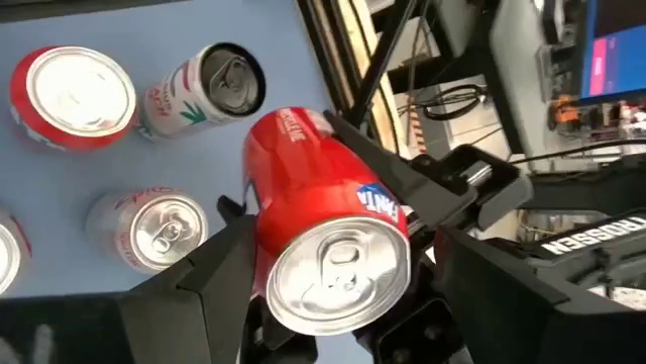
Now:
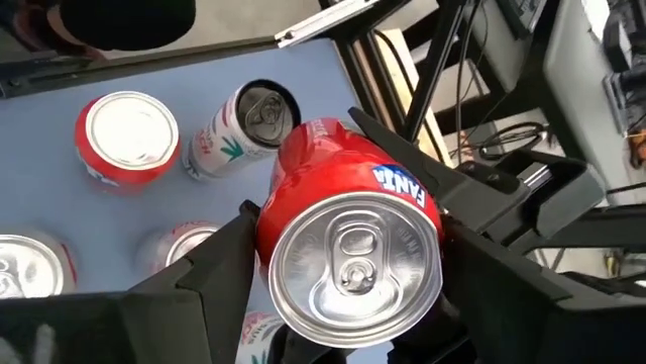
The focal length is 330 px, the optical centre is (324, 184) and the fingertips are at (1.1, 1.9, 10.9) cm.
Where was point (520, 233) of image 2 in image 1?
[464, 225]
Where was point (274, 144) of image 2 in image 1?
[238, 112]
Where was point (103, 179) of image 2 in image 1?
[48, 143]
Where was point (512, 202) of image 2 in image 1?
[461, 203]
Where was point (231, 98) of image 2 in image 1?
[193, 61]
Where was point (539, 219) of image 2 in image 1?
[480, 216]
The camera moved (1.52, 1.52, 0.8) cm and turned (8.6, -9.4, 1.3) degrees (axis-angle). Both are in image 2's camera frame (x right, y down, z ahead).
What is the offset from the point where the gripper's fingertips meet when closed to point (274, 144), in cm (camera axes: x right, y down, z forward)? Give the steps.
Same point in image 1: (238, 112)
Lens distortion: small
With the camera's turn undone = (238, 112) rotated by (-8.6, 9.4, -1.3) degrees = (294, 165)
Parallax in y = 165 - 144 = 21 px
Pixels from centre = 165 - 184 = -19 px
Depth = (focal length * move down - pixels from centre * move ahead) / parallax = (330 * 1.52 - (-19) * 0.8) / 21 = (501.6 - (-15.2)) / 21 = 516.8 / 21 = 24.6 cm
Right of the camera = (x - centre x) * depth / focal length = (274 - 324) * 24.6 / 330 = -3.7 cm
Down from the camera = (y - centre y) * depth / focal length = (144 - 184) * 24.6 / 330 = -3.0 cm
Offset = (right, down, depth) - fingertips = (-3.7, -3.0, 24.6) - (1.1, 1.9, 10.9) = (-4.8, -4.9, 13.7) cm
If I closed now, would that point be between the fingertips? no
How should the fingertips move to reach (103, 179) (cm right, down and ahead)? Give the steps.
Same point in image 1: (48, 143)
Lens distortion: small
With the camera's turn undone = (48, 143) rotated by (-8.6, 9.4, -1.3) degrees = (131, 200)
Parallax in x = 131 - 103 = 28 px
Pixels from centre = 131 - 324 = -193 px
Depth = (focal length * move right - pixels from centre * move ahead) / parallax = (330 * 1.52 - (-193) * 0.8) / 28 = (501.6 - (-154.4)) / 28 = 656 / 28 = 23.4 cm
Right of the camera ≈ -15.9 cm
Down from the camera ≈ -0.3 cm
Offset = (right, down, depth) - fingertips = (-15.9, -0.3, 23.4) - (1.1, 1.9, 10.9) = (-17.0, -2.2, 12.5) cm
If I closed now, would that point be between the fingertips? no
